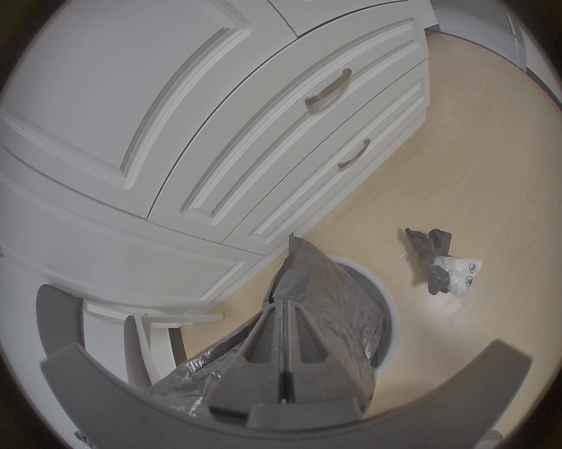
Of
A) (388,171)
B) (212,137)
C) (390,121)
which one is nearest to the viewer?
(212,137)

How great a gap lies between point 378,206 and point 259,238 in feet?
1.23

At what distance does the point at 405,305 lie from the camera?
29.8 centimetres

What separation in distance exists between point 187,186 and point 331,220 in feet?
1.40

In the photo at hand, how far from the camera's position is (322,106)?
0.23 metres

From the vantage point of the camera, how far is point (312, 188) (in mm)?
380

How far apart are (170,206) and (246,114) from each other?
20.5 centimetres

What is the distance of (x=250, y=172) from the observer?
0.27m

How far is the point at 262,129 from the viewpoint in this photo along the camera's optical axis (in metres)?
0.22

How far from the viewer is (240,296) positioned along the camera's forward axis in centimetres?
62.6

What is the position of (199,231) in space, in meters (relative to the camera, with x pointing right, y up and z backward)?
(-0.182, -0.016, -0.317)

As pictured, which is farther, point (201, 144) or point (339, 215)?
point (339, 215)

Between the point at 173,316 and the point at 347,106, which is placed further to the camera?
the point at 173,316

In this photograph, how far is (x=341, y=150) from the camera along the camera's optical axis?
326 millimetres

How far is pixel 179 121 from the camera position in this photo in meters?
0.16

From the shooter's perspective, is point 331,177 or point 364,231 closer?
point 331,177

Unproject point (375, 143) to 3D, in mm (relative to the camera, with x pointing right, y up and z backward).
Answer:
(263, 223, -353)

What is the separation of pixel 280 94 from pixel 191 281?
539 mm

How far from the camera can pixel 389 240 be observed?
378mm

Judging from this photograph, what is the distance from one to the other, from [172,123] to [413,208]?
0.58 metres

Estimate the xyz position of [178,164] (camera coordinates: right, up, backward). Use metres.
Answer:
(-0.160, 0.094, -0.204)

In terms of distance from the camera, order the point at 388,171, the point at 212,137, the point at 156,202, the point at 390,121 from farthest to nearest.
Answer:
1. the point at 388,171
2. the point at 390,121
3. the point at 156,202
4. the point at 212,137

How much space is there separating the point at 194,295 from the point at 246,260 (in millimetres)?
272
